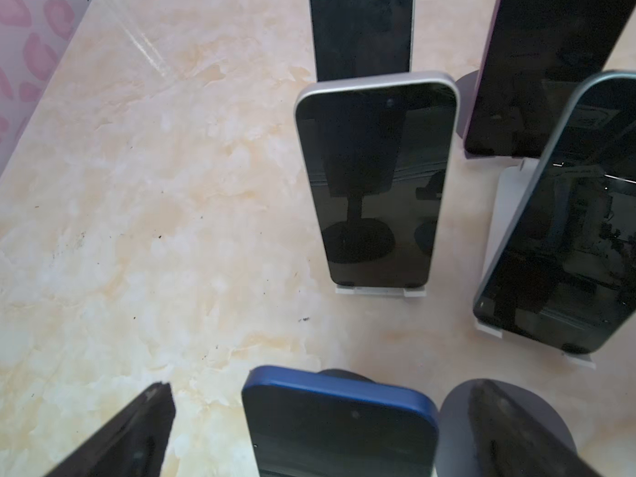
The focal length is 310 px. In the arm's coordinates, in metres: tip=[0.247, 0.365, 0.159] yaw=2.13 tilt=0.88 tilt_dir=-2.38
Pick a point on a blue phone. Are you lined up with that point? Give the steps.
Blue phone: at (338, 439)
Going straight down, the gripper lands at: (323, 397)
Error right in the image ≈ 0.002 m
Error up in the image ≈ -0.014 m
Image right, in the arm's axes = (cos(yaw), sin(yaw)) = (cos(2.13), sin(2.13)) = (-0.531, 0.848)
Image up, in the arm's axes = (-sin(yaw), cos(yaw)) = (-0.848, -0.531)
Move = error right × image right + error up × image up = 0.002 × (-0.531, 0.848) + (-0.014) × (-0.848, -0.531) = (0.011, 0.009) m
Target = tip + move = (0.247, 0.365) + (0.011, 0.009) = (0.258, 0.374) m
Distance to move = √(0.011² + 0.009²) = 0.014 m
Lined up (within 0.02 m)? 0.014 < 0.02, so yes
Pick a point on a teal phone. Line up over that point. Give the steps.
Teal phone: at (614, 215)
Going straight down, the gripper lands at: (323, 397)
Error right in the image ≈ 0.130 m
Error up in the image ≈ 0.068 m
Image right, in the arm's axes = (cos(yaw), sin(yaw)) = (cos(2.13), sin(2.13)) = (-0.531, 0.848)
Image up, in the arm's axes = (-sin(yaw), cos(yaw)) = (-0.848, -0.531)
Move = error right × image right + error up × image up = 0.130 × (-0.531, 0.848) + 0.068 × (-0.848, -0.531) = (-0.127, 0.074) m
Target = tip + move = (0.247, 0.365) + (-0.127, 0.074) = (0.120, 0.439) m
Distance to move = √((-0.127)² + 0.074²) = 0.147 m
Lined up to begin with (within 0.02 m)? 0.147 ≥ 0.02, so no
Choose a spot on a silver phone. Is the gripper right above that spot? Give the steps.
Silver phone: at (376, 182)
Going straight down, the gripper lands at: (323, 397)
Error right in the image ≈ 0.023 m
Error up in the image ≈ 0.090 m
Image right, in the arm's axes = (cos(yaw), sin(yaw)) = (cos(2.13), sin(2.13)) = (-0.531, 0.848)
Image up, in the arm's axes = (-sin(yaw), cos(yaw)) = (-0.848, -0.531)
Move = error right × image right + error up × image up = 0.023 × (-0.531, 0.848) + 0.090 × (-0.848, -0.531) = (-0.089, -0.028) m
Target = tip + move = (0.247, 0.365) + (-0.089, -0.028) = (0.158, 0.337) m
Distance to move = √((-0.089)² + (-0.028)²) = 0.093 m
Lined up (within 0.02 m)? 0.093 ≥ 0.02, so no
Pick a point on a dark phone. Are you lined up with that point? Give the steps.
Dark phone: at (361, 12)
Going straight down, the gripper lands at: (323, 397)
Error right in the image ≈ 0.023 m
Error up in the image ≈ 0.217 m
Image right, in the arm's axes = (cos(yaw), sin(yaw)) = (cos(2.13), sin(2.13)) = (-0.531, 0.848)
Image up, in the arm's axes = (-sin(yaw), cos(yaw)) = (-0.848, -0.531)
Move = error right × image right + error up × image up = 0.023 × (-0.531, 0.848) + 0.217 × (-0.848, -0.531) = (-0.196, -0.096) m
Target = tip + move = (0.247, 0.365) + (-0.196, -0.096) = (0.051, 0.269) m
Distance to move = √((-0.196)² + (-0.096)²) = 0.218 m
Lined up (within 0.02 m)? 0.218 ≥ 0.02, so no
